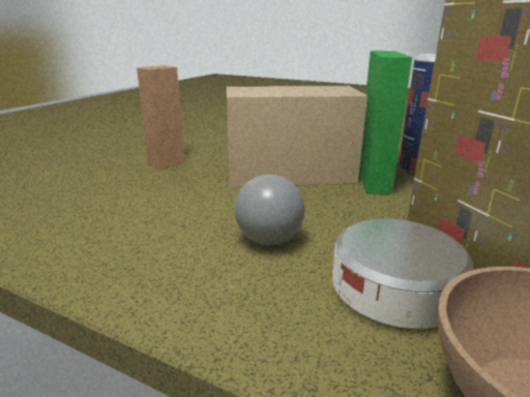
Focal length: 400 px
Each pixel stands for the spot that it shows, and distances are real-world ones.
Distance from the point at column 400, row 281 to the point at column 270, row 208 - 0.107 m
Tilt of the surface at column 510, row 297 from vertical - 21°
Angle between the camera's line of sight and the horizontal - 24°
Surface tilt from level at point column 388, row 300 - 90°
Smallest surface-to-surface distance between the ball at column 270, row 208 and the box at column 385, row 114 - 0.114 m
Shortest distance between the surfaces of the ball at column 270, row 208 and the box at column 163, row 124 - 0.184 m
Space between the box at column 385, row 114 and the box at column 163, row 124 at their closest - 0.218 m
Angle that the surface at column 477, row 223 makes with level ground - 90°
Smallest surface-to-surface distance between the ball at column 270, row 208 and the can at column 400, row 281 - 0.037 m
